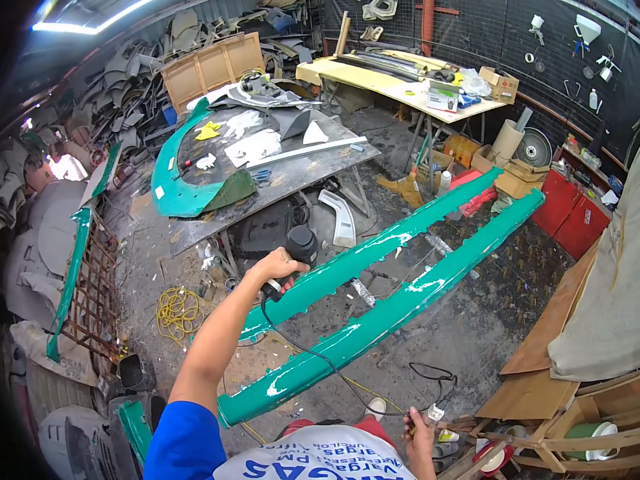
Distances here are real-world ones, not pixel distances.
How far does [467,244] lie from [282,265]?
0.816m

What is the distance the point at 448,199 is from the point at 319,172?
2.186ft

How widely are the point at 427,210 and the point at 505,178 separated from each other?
1499mm

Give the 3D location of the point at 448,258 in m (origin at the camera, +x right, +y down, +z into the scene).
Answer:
(0.531, 0.079, 0.919)

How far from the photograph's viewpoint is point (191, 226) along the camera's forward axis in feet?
3.791

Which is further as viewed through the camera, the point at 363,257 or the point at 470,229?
the point at 470,229

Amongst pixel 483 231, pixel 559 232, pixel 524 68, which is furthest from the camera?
pixel 559 232

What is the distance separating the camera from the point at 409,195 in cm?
220.0

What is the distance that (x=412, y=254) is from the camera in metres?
1.867

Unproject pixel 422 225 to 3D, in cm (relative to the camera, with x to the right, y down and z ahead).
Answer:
(44.9, -6.6, 101.8)

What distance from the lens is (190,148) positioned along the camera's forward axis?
1.716 metres

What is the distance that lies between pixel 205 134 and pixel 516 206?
2.303 meters

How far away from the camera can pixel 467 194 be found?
1107 mm

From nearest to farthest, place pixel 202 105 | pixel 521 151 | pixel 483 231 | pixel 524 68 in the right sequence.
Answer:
1. pixel 483 231
2. pixel 524 68
3. pixel 521 151
4. pixel 202 105

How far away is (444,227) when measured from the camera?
1910mm

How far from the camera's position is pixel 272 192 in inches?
45.58

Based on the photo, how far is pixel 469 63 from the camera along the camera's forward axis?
1814mm

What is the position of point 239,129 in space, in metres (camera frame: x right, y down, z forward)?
(-0.659, -0.857, 1.725)

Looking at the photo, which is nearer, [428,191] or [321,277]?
[321,277]

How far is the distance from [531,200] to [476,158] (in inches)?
56.24

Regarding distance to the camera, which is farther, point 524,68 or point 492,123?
point 492,123

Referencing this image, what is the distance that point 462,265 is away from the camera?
869 mm

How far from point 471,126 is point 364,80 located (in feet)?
4.598
